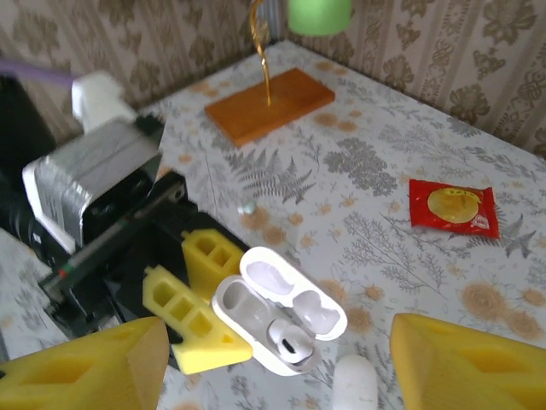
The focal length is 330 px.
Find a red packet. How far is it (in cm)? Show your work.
Location: (446, 207)
Endpoints: (410, 204), (494, 213)
Span in the image = sqrt((494 - 410)**2 + (213 - 204)**2) = 84 px
Real span ~ 10.5 cm
Depth = focal length * real span / span in the image = 330 * 10.5 / 84 = 41.2 cm
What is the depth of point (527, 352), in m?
0.07
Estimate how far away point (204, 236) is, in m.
0.18
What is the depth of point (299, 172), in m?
0.51
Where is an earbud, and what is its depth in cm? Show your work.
Location: (294, 343)
Endpoints: (280, 318), (303, 359)
Span in the image = sqrt((303 - 280)**2 + (359 - 318)**2) = 47 px
Real span ~ 2.1 cm
Depth = focal length * real span / span in the image = 330 * 2.1 / 47 = 14.7 cm
